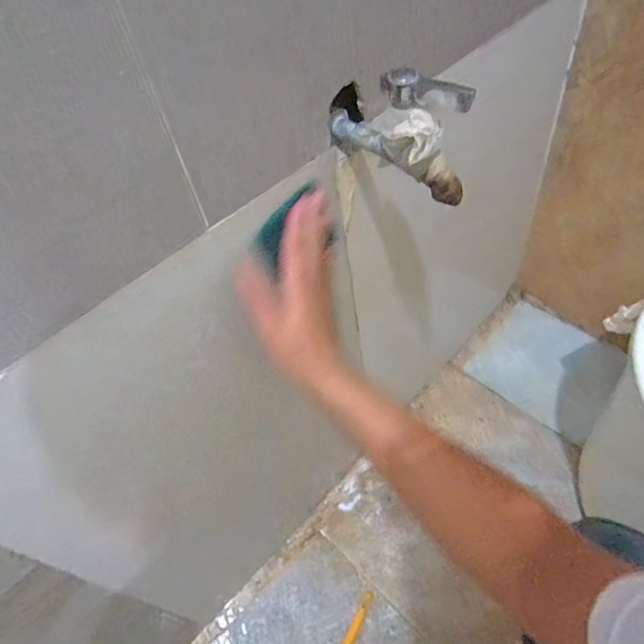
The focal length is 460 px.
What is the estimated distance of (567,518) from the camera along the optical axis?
2.385ft

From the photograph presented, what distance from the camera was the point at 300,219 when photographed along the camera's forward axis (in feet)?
1.263

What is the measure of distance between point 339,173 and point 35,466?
335 millimetres

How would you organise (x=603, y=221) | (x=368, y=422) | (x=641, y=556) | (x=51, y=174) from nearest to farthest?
(x=51, y=174) < (x=368, y=422) < (x=641, y=556) < (x=603, y=221)

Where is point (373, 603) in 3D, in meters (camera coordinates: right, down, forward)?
(0.075, 0.414, 0.682)

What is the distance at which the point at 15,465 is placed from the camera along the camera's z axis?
1.060ft

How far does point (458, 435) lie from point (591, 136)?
1.675ft

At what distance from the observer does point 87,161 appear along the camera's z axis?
25.7 centimetres

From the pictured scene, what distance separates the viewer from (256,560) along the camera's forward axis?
0.725 meters

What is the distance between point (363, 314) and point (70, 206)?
371mm

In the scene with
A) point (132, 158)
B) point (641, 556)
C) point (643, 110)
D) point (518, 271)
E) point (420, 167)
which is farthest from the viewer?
point (518, 271)

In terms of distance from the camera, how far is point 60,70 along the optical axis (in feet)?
0.740

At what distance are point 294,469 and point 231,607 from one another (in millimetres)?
215

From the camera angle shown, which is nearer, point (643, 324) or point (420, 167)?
point (420, 167)

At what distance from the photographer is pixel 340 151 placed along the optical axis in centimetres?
40.6

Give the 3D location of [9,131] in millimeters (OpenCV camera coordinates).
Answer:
(-150, -92, 223)

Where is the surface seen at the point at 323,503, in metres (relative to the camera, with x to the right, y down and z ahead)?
(0.003, 0.304, 0.779)

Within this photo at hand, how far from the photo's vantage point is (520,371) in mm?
864

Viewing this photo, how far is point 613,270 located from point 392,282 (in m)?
0.443

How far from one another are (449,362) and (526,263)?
0.247m

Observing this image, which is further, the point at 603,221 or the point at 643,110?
the point at 603,221

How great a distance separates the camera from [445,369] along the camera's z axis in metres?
0.893

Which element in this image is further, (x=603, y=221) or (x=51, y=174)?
(x=603, y=221)
